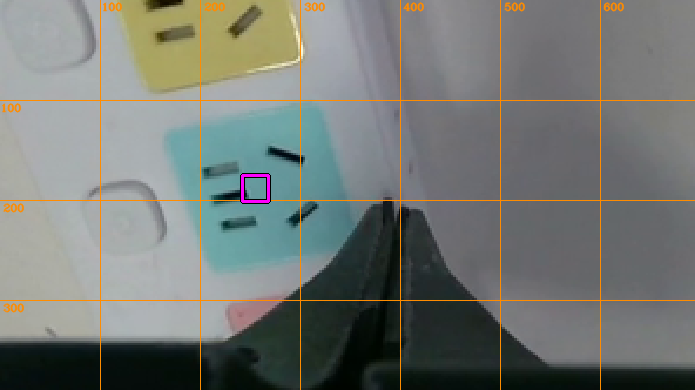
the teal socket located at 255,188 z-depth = 0.153m
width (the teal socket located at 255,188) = 0.033m
